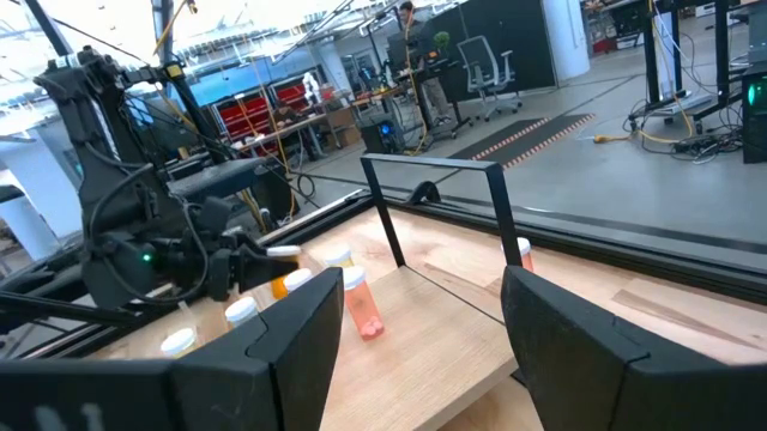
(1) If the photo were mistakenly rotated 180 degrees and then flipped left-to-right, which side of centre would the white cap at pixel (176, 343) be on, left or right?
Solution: left
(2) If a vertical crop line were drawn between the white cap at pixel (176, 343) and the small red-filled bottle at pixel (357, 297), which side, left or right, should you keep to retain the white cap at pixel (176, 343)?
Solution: left
